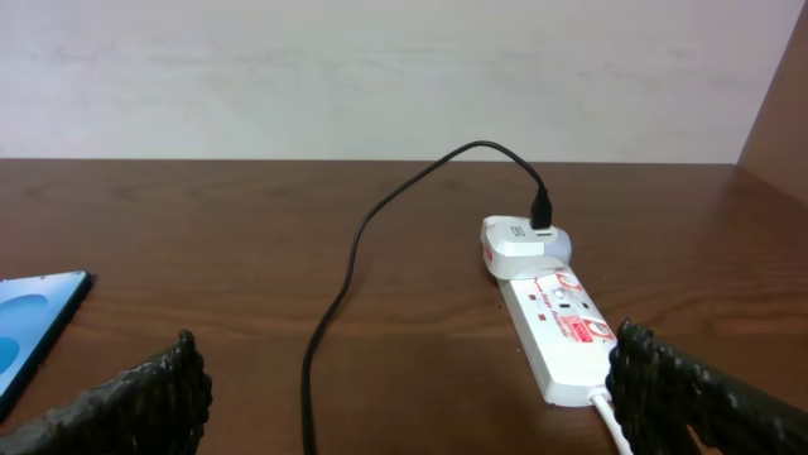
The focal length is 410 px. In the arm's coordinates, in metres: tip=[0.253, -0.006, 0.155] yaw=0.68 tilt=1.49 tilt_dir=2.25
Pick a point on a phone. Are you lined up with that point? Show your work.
Phone: pixel (41, 298)
Going straight down, the gripper lands: below the picture
Gap right in the picture ≈ -0.294 m
Gap up in the picture ≈ 0.191 m
Picture right, in the arm's axes = (cos(yaw), sin(yaw)) = (cos(0.68), sin(0.68)) = (0.778, 0.629)
Picture up, in the arm's axes = (-sin(yaw), cos(yaw)) = (-0.629, 0.778)
Move = gap right · picture right + gap up · picture up = -0.294 · (0.778, 0.629) + 0.191 · (-0.629, 0.778) = (-0.349, -0.036) m
Target = tip + move = (0.253, -0.006) + (-0.349, -0.036) = (-0.096, -0.042) m
Length of the move = √((-0.349)² + (-0.036)²) = 0.351 m
Lined up (within 0.02 m)? 0.351 ≥ 0.02, so no
